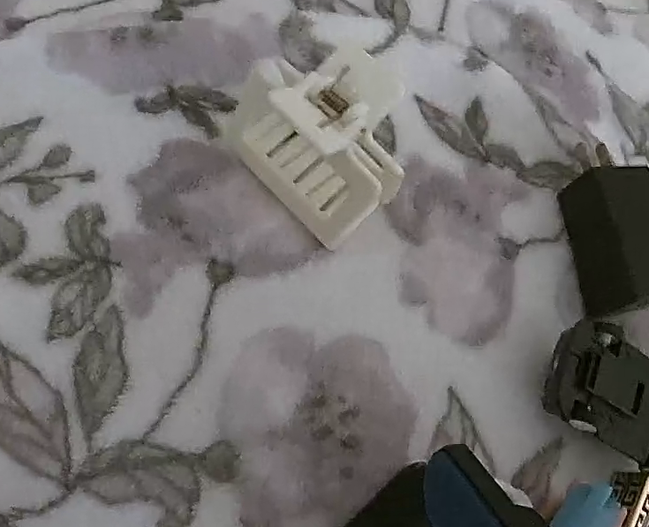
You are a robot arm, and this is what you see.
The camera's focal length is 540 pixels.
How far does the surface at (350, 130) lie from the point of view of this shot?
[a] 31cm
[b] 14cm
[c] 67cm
b
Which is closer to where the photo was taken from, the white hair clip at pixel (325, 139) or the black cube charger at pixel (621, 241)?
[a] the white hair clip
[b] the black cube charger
a
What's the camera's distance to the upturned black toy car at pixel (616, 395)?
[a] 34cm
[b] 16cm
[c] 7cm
b
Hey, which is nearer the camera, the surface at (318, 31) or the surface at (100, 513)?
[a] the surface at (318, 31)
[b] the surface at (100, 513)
b
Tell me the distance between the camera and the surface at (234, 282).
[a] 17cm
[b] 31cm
a
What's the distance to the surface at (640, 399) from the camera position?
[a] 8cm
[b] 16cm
b
